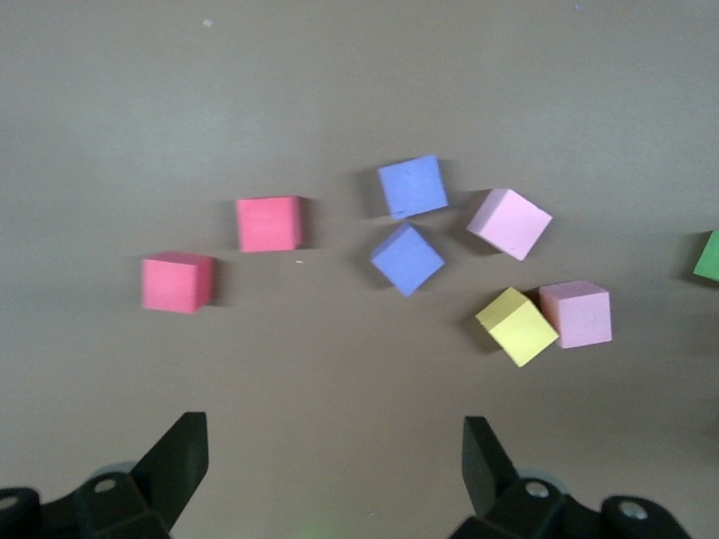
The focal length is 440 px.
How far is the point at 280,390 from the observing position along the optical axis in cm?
59.5

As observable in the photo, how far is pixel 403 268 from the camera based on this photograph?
0.500 meters

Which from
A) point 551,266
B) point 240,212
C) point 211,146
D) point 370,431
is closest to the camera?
point 240,212

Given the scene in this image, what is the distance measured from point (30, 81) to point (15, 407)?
0.430 m

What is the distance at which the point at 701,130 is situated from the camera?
52.7 cm

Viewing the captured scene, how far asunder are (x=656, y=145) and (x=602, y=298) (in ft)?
0.669

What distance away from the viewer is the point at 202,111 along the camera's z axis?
518 millimetres

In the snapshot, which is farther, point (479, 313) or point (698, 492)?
point (698, 492)

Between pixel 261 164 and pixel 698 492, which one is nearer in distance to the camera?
pixel 261 164

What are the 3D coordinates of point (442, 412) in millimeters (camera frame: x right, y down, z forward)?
(110, 193, 604)

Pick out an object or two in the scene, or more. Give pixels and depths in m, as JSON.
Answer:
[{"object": "red block", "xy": [176, 281], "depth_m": 0.502}]

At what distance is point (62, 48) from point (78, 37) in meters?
0.023

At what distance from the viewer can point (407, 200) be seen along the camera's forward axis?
19.05 inches

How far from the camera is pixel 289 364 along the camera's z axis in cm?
58.8

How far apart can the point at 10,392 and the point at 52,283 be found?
0.173 meters

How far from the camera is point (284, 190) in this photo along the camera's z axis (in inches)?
21.21

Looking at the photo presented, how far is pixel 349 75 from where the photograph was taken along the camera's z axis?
1.676ft

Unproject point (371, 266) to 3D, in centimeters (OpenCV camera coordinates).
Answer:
(1.1, -1.0, 56.0)
